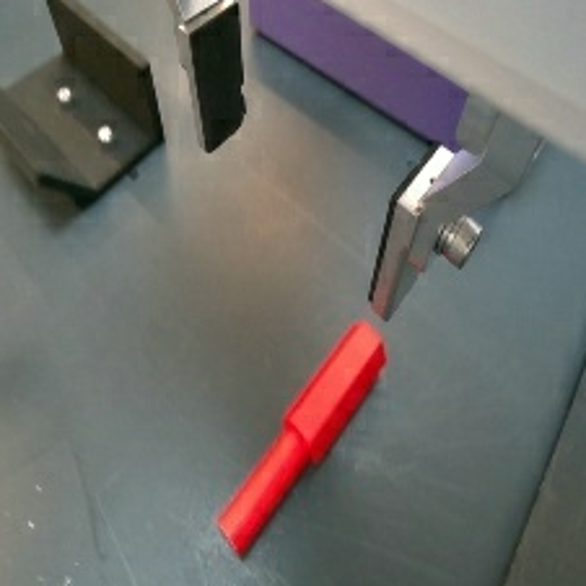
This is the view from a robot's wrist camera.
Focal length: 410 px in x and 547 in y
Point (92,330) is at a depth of 22 centimetres.
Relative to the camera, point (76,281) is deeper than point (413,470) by 4 centimetres.
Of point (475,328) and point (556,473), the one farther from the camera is point (475,328).
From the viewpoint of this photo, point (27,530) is 18 centimetres away.
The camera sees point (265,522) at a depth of 18 centimetres.
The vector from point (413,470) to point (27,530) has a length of 18 centimetres.
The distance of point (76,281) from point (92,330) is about 3 centimetres.
